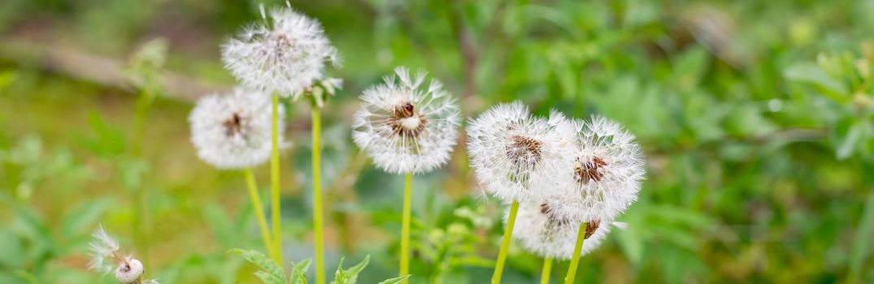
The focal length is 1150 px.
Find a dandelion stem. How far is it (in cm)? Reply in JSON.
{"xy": [276, 185], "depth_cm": 47.2}
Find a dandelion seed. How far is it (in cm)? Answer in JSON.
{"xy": [280, 54], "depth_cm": 46.2}
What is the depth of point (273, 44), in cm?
46.3
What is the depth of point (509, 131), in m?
0.429
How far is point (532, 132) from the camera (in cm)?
42.5
